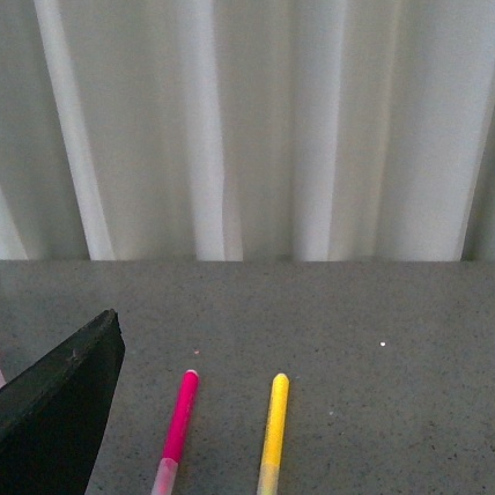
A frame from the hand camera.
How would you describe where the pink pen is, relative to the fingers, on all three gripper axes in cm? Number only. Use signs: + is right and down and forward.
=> [-8.2, 28.7, 21.4]
